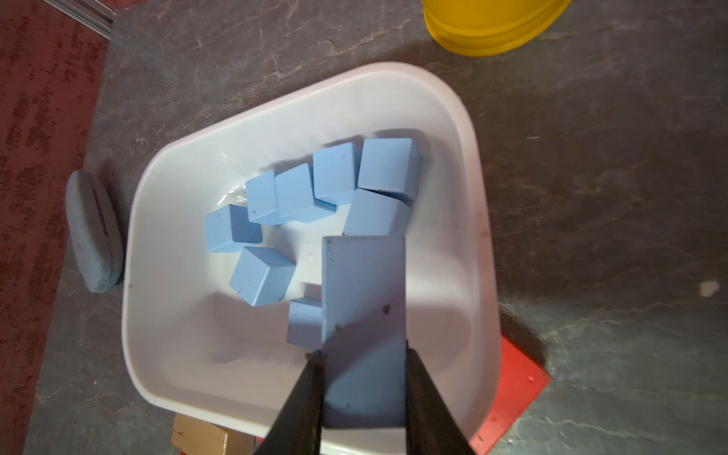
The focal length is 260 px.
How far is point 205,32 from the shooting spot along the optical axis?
0.300 metres

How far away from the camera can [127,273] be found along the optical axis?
7.47 inches

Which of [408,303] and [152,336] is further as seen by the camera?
[152,336]

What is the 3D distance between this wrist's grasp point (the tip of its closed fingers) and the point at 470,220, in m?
0.067

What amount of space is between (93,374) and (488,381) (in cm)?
45.0

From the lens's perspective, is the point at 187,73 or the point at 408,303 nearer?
the point at 408,303

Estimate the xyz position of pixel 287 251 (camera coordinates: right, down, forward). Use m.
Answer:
(-0.059, 0.022, 0.209)

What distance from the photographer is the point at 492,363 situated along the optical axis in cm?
8.9

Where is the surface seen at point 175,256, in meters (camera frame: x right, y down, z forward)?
(-0.156, 0.027, 0.217)

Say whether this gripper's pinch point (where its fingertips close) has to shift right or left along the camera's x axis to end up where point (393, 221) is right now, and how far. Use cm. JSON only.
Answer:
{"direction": "right", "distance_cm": 1.9}

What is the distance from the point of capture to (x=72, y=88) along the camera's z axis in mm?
434

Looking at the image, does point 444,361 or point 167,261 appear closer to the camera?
point 444,361

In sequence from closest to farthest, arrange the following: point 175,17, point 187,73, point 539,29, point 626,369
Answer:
point 626,369 < point 539,29 < point 187,73 < point 175,17

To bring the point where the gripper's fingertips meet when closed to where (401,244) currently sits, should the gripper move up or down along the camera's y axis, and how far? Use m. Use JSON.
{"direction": "up", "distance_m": 0.044}

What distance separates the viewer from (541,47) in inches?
5.97

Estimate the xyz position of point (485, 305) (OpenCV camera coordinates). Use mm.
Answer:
(45, 27, 91)

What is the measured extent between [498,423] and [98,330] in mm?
445

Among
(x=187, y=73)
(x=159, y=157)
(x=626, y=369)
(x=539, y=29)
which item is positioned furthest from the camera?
(x=187, y=73)

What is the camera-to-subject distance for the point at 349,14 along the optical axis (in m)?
0.214

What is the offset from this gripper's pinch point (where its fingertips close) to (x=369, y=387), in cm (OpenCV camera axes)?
(0.3, 0.0, -1.2)

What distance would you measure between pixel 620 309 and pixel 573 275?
0.90 inches

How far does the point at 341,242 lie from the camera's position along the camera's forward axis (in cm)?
8.5

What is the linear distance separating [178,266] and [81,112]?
18.02 inches

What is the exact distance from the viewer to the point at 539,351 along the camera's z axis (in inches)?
5.34

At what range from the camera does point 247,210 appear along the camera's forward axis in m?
0.213

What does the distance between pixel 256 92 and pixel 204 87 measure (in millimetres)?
85

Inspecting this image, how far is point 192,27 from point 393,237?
38.8 cm
